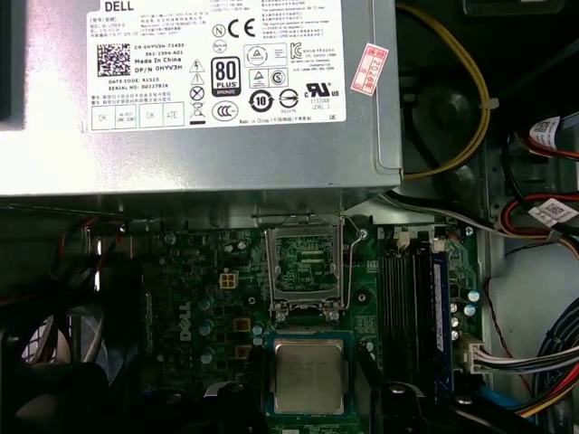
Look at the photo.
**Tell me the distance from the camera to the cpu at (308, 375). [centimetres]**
Approximately 15.2 centimetres.

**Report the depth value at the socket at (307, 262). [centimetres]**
Approximately 24.6 centimetres.

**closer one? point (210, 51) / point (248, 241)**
Point (210, 51).

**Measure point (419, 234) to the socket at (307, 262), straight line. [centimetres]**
Approximately 7.6 centimetres.

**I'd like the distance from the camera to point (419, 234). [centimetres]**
Approximately 22.8 centimetres.

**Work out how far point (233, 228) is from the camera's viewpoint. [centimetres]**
Approximately 24.8 centimetres.

